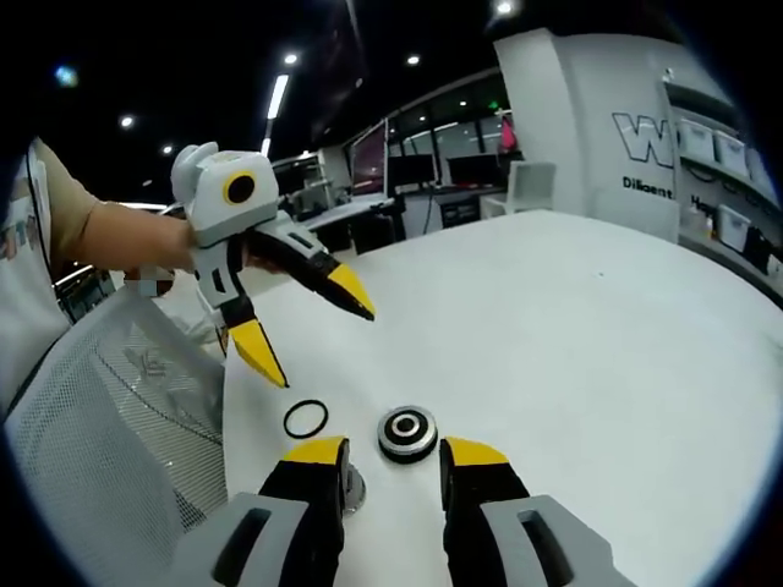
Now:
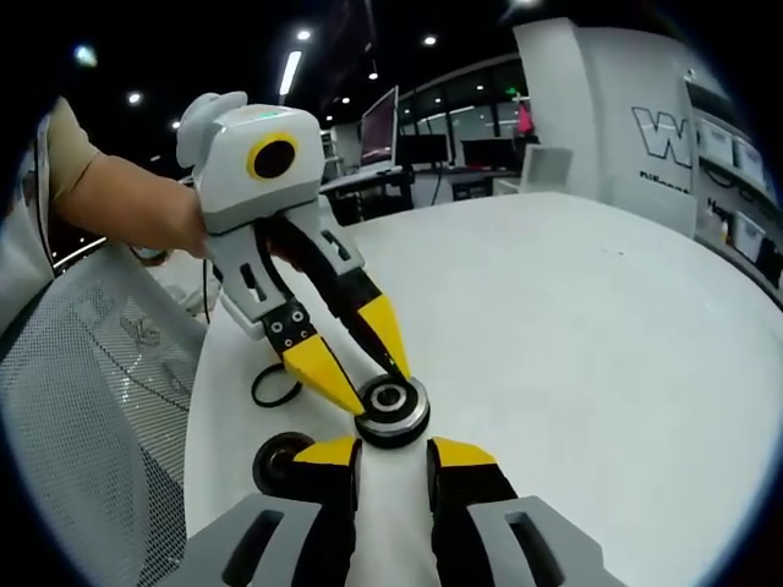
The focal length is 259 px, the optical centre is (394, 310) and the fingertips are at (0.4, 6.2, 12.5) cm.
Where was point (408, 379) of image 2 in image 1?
[420, 411]
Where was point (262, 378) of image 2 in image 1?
[293, 411]
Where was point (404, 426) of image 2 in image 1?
[418, 447]
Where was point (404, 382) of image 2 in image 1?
[417, 412]
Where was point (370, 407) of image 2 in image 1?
[390, 433]
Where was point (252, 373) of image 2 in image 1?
[278, 405]
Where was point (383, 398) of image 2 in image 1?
[401, 426]
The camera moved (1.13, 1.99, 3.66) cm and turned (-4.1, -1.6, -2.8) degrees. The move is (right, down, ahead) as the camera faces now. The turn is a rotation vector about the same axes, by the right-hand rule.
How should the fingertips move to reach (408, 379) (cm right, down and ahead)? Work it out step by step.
Match in image 1: (420, 411)
Lens distortion: too large to triangulate
Estimated depth: about 14.2 cm
Right of the camera = (x - centre x) * depth / focal length = (408 - 394) * 14.2 / 259 = 0.8 cm
Down from the camera = (y - centre y) * depth / focal length = (379 - 310) * 14.2 / 259 = 3.8 cm
Offset = (right, down, depth) - fingertips = (0.8, 3.8, 14.2) - (0.4, 6.2, 12.5) = (0.4, -2.4, 1.7) cm
Would closing now pinch that exact spot? no
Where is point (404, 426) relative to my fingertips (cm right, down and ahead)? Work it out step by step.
Match in image 1: (418, 447)
Lens distortion: too large to triangulate
Estimated depth: about 12.0 cm
Right of the camera: about 0.5 cm
Down from the camera: about 5.8 cm
Offset = (right, down, depth) - fingertips = (0.5, 5.8, 12.0) - (0.4, 6.2, 12.5) = (0.1, -0.4, -0.5) cm
Would closing now pinch that exact spot? yes
